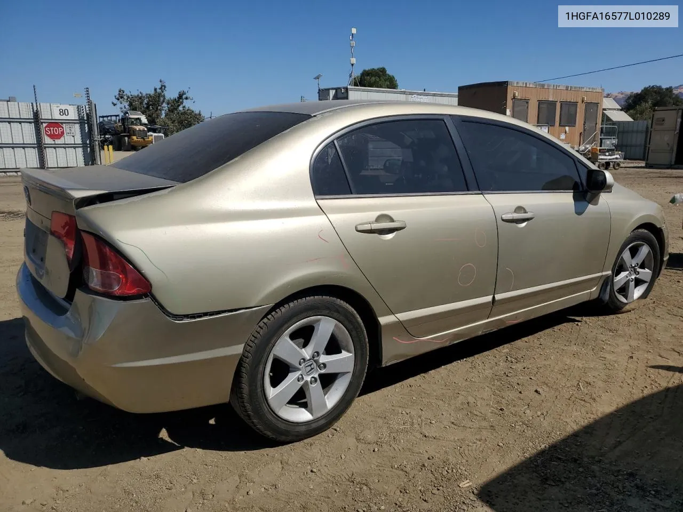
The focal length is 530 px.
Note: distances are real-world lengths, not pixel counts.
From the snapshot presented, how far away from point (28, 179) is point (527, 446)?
112 inches

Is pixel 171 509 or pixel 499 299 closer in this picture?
pixel 171 509

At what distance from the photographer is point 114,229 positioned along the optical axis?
2088mm

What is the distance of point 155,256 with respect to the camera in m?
2.10

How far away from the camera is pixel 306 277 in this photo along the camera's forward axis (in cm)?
241

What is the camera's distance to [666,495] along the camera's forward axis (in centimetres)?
223

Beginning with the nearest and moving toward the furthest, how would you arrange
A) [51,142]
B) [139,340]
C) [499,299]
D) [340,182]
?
[139,340], [340,182], [499,299], [51,142]

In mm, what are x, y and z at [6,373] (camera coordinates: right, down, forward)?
(-2056, 719, 3266)

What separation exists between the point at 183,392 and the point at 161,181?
40.0 inches

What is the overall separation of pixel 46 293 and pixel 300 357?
124cm

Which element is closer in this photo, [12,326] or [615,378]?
[615,378]

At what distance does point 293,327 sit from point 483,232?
1.33 meters

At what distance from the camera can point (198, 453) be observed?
101 inches

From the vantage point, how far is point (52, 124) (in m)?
18.5

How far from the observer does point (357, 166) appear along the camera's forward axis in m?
2.78

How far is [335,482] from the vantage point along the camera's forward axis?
2.36 meters

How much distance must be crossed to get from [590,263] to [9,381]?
3914mm

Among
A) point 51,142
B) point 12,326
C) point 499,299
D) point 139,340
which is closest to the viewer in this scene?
point 139,340

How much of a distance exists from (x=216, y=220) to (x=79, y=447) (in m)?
1.34

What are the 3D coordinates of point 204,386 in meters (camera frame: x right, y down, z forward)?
(-0.59, 0.56, 2.30)

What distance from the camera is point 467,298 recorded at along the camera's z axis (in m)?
3.13

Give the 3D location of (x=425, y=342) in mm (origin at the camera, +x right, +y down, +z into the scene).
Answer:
(477, 495, 3037)

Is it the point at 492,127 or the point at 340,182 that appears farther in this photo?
the point at 492,127
